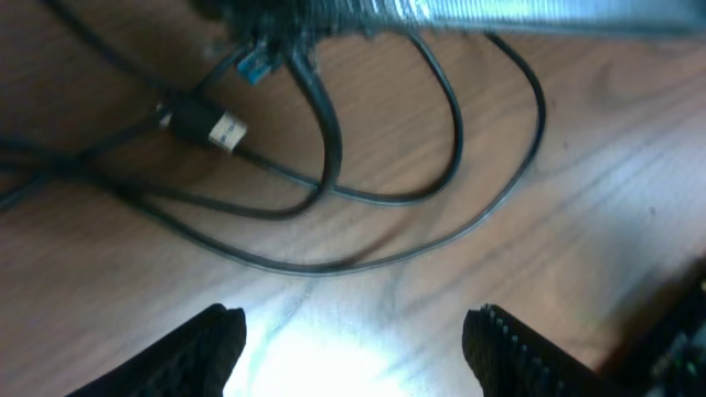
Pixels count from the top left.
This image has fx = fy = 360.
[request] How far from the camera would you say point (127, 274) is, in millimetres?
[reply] approximately 167 millimeters
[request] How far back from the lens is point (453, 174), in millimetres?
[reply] approximately 228 millimeters
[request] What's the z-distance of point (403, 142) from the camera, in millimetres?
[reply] approximately 217 millimeters
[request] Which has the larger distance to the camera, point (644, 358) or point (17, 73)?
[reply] point (644, 358)
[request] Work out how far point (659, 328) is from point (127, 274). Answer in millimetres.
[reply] approximately 387 millimeters
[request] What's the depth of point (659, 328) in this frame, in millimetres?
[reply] approximately 293 millimeters
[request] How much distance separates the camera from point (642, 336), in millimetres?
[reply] approximately 291 millimeters
